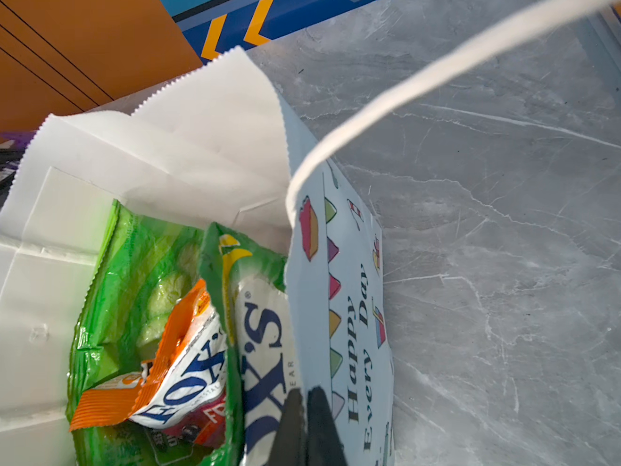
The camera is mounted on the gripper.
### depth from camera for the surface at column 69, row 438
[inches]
7.9 inches

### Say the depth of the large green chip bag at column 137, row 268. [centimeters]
21.1 centimeters

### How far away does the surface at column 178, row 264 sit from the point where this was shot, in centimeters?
21.3 centimeters

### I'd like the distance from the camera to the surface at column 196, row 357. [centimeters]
16.3 centimeters

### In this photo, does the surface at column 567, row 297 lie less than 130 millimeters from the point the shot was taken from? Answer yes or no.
No

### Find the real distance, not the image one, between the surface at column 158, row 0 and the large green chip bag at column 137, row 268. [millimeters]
441 millimeters

